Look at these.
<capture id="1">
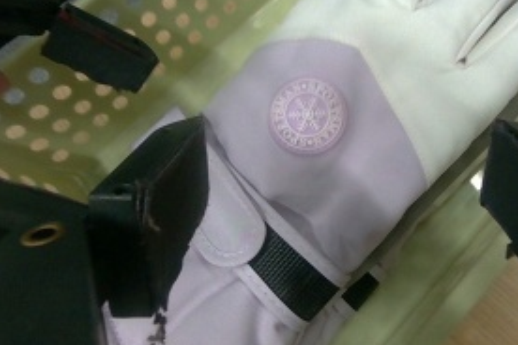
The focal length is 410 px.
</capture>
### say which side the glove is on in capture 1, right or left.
Right.

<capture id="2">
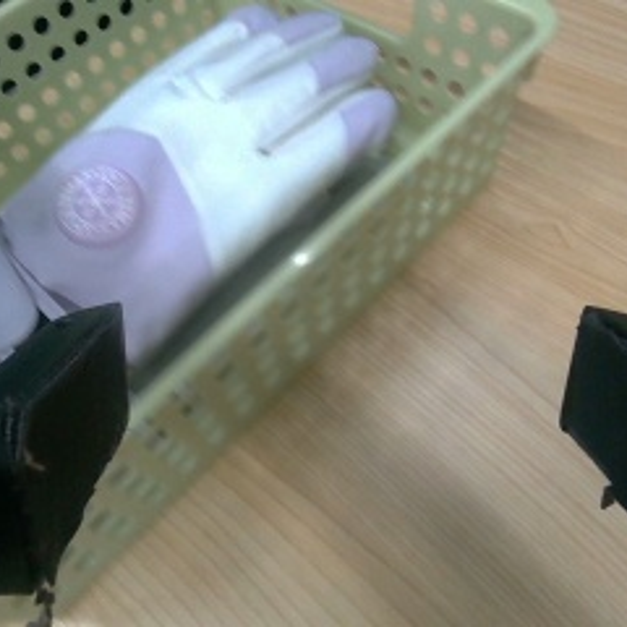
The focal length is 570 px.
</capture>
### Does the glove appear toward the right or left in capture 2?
Left.

